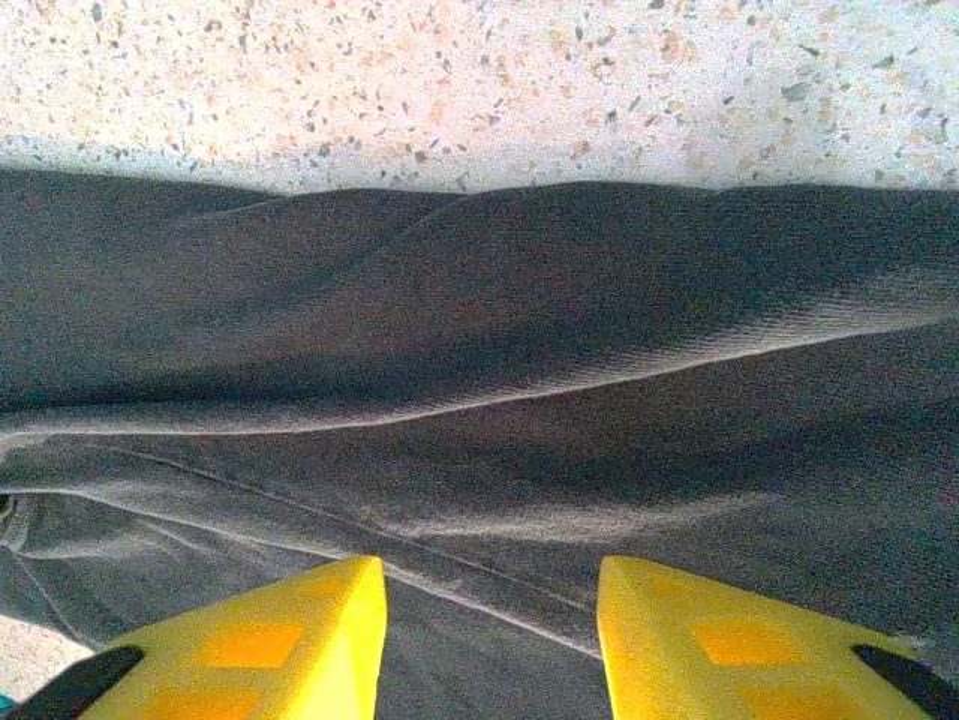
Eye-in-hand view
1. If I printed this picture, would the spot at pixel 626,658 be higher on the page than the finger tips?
no
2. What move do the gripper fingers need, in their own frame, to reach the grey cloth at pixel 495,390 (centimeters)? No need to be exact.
0 cm to the right, 1 cm up, 5 cm forward
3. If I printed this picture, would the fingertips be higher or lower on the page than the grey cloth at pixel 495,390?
lower
